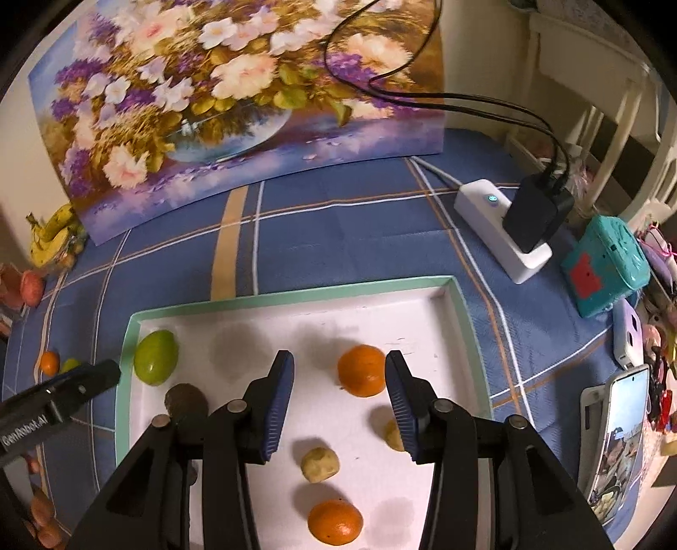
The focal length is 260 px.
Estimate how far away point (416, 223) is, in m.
0.249
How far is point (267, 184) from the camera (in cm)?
30.2
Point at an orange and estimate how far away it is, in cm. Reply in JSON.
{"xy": [360, 365], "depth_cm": 15.8}
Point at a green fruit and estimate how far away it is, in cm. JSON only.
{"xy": [156, 356], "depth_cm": 17.0}
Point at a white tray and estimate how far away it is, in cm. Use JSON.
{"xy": [229, 342], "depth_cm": 20.2}
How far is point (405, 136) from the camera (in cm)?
28.5
